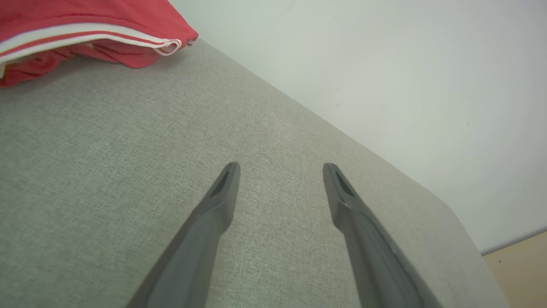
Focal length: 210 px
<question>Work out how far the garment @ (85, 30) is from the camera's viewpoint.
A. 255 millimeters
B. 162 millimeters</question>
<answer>B</answer>
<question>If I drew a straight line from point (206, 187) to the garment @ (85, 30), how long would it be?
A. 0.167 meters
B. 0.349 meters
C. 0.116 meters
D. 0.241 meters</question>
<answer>A</answer>
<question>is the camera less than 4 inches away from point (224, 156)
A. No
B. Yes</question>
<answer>A</answer>
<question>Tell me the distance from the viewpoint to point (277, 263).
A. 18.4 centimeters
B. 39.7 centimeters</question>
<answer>A</answer>
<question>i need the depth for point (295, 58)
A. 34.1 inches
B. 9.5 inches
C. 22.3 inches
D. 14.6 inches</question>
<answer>C</answer>
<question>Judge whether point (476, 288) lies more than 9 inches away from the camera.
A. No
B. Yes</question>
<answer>B</answer>
